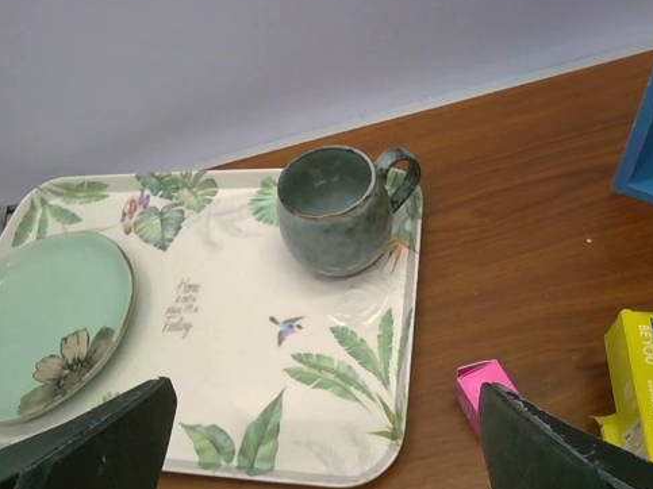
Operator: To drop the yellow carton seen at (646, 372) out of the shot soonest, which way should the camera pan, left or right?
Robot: left
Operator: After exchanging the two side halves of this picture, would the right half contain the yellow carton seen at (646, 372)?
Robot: no
